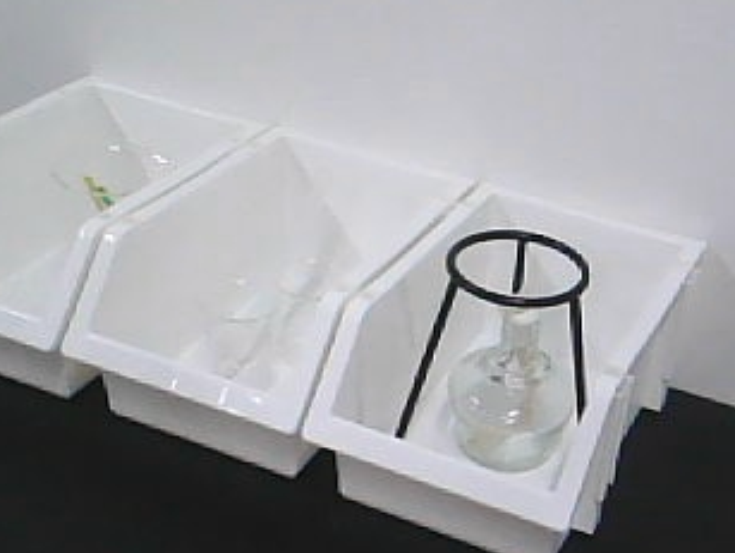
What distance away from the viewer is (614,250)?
747mm

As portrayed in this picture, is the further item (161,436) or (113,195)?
(113,195)

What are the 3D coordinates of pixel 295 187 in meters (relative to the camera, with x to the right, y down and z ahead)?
(-0.049, -0.061, 0.841)

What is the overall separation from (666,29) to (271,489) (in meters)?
0.351

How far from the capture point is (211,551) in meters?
0.637

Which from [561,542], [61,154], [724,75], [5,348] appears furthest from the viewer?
[61,154]

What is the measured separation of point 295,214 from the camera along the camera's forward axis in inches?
33.28

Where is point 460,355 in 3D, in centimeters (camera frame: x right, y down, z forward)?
(5.4, 4.6, 68.6)

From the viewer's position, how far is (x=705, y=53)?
682 millimetres

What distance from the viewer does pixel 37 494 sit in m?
0.677

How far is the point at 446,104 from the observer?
0.779 m

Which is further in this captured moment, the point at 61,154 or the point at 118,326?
the point at 61,154

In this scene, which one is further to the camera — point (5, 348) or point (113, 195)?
point (113, 195)

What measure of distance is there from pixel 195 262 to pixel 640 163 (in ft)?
0.944

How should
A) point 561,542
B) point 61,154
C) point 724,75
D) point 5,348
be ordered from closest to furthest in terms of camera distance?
point 561,542, point 724,75, point 5,348, point 61,154

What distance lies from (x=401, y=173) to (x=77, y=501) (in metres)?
0.300

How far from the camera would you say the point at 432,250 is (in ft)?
2.318

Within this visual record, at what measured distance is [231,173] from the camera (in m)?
0.792

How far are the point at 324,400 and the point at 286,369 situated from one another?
143mm

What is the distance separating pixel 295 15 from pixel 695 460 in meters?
0.390

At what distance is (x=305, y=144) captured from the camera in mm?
836

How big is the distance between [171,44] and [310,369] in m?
0.323

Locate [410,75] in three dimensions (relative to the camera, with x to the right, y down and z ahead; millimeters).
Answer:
(29, -131, 783)
